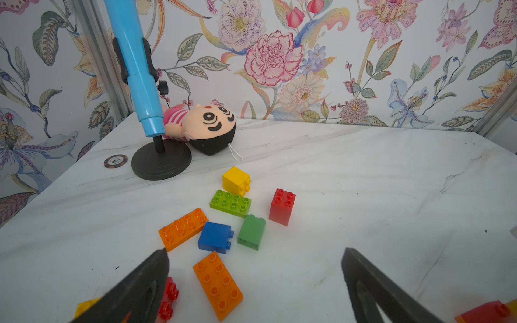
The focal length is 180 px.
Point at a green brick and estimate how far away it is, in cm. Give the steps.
Position in the image: (227, 202)
Edges: (213, 197), (249, 209)
Apparent size = √((249 − 213)² + (209 − 197)²) = 38 px
Actual size ≈ 6.3 cm
Depth = focal length × actual size / apparent size = 180 × 6.3 / 38 = 29.8 cm
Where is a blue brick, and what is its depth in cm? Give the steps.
Position in the image: (216, 234)
Edges: (201, 234), (228, 240)
Apparent size = √((228 − 201)² + (240 − 234)²) = 28 px
Actual size ≈ 3.8 cm
Depth = focal length × actual size / apparent size = 180 × 3.8 / 28 = 24.4 cm
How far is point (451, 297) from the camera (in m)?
0.23
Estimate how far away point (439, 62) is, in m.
0.52
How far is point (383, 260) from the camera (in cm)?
25.4
